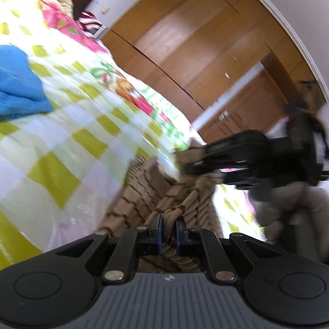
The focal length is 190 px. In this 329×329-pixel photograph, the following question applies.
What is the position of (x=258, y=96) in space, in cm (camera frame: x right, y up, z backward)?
(153.2, 113.1, -267.7)

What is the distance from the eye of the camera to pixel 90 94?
43.7 cm

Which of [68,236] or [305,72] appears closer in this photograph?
[68,236]

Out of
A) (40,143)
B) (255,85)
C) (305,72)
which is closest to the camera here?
(40,143)

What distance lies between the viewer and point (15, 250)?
0.300ft

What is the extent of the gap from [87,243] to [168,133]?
599 mm

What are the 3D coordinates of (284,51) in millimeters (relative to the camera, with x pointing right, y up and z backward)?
(1633, 1598, -1869)

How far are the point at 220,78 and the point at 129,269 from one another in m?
2.451

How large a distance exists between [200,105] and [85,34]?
164.4 centimetres

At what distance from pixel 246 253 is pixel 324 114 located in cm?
322.1

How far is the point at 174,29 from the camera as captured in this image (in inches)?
72.76

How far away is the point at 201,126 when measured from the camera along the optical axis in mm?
2929

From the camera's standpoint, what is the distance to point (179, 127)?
106.2cm

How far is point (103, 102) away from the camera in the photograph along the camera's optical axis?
0.461 m

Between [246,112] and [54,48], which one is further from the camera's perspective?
[246,112]

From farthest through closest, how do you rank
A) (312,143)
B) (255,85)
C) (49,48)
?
1. (255,85)
2. (49,48)
3. (312,143)

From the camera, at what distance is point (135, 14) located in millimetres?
1750

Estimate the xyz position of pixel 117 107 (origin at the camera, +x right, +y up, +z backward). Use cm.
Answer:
(-13.1, 16.0, -50.2)

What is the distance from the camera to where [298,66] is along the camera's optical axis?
6.361 ft

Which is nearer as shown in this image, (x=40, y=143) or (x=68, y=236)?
(x=68, y=236)

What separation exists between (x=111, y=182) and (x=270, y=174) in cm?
20.3

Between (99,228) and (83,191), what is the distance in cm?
4.7

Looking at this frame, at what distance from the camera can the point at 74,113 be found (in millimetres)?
302
